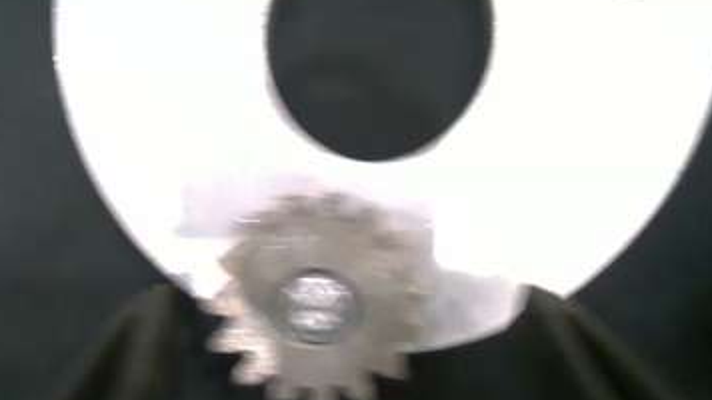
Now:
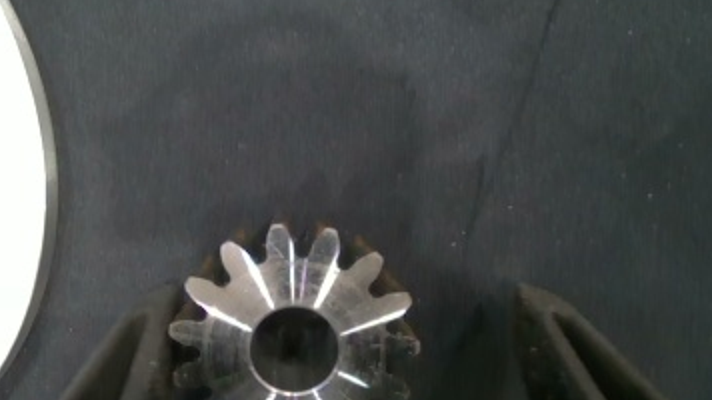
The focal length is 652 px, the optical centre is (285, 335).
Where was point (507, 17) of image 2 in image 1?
out of view
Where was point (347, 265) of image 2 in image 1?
out of view
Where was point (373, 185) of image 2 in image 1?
out of view
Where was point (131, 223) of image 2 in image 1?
out of view
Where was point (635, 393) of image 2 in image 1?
on the gripper
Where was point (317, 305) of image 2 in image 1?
out of view
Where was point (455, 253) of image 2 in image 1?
out of view
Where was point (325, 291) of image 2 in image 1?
out of view
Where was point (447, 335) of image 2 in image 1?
out of view
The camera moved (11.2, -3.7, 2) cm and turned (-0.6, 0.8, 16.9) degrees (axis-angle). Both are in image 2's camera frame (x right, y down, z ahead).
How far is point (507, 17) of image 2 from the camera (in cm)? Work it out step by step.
Same point in image 1: out of view, so can't triangulate
Depth by eye ≈ 11.7 cm
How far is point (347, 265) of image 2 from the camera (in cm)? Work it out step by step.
Same point in image 1: out of view, so can't triangulate
Depth by eye ≈ 10.5 cm
